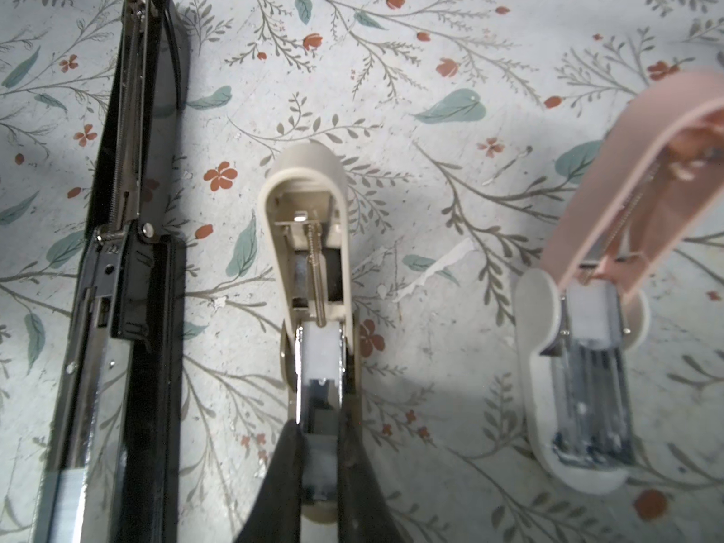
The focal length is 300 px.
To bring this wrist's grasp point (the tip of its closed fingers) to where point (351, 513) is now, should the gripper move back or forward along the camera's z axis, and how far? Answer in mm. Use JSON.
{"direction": "back", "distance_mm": 33}

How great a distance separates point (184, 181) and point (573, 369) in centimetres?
18.0

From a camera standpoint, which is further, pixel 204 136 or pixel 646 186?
pixel 204 136

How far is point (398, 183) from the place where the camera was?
0.15 meters

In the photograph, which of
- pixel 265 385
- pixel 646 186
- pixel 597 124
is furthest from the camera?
pixel 597 124

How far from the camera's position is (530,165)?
149 mm

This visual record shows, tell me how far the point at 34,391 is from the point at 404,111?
21.4 cm

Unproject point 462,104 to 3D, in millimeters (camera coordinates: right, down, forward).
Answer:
(49, -78, 158)

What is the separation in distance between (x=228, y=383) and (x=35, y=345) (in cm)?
9.8

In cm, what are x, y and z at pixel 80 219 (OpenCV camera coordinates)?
(-14.9, -2.6, 14.2)

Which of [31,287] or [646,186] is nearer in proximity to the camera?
[646,186]

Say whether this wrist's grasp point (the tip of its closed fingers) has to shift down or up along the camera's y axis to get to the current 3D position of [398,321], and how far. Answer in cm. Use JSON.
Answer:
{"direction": "up", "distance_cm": 2.9}

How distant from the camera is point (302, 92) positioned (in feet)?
0.53

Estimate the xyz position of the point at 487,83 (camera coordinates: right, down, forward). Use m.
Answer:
(0.061, -0.089, 0.162)

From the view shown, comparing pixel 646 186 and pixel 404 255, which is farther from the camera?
pixel 404 255

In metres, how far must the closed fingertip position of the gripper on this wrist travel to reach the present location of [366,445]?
0.03

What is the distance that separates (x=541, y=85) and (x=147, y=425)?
22.5 cm

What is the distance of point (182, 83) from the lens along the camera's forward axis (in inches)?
6.42

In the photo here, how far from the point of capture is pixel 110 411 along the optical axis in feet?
0.31

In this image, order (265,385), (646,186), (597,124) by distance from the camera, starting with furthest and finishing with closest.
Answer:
(597,124) → (265,385) → (646,186)

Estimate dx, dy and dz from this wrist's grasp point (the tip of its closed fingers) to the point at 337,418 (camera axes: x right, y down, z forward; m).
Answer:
(0.006, -0.003, 0.007)

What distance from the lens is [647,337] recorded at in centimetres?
12.9

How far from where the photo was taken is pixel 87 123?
0.520 feet

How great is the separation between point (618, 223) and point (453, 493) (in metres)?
0.10

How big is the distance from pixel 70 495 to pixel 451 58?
232mm

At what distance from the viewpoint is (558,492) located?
0.11 metres

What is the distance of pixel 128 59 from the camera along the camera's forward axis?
134mm
